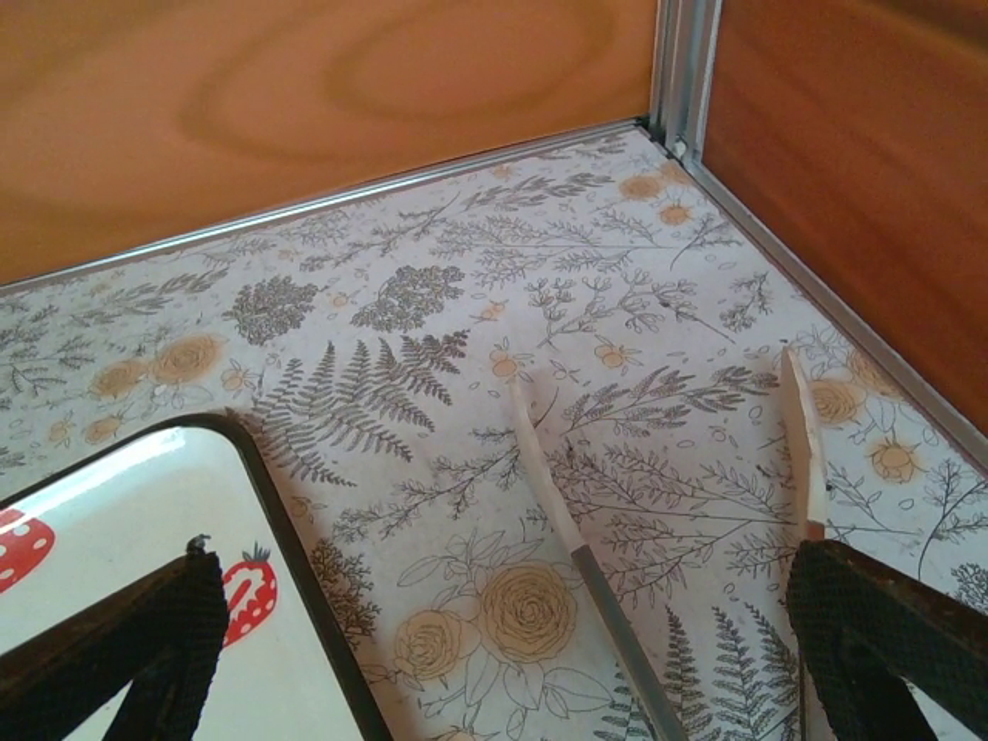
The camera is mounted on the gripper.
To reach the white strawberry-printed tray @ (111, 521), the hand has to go left.
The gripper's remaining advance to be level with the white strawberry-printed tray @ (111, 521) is 14.9 cm.
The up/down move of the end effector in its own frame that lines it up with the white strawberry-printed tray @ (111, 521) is 11.7 cm down.
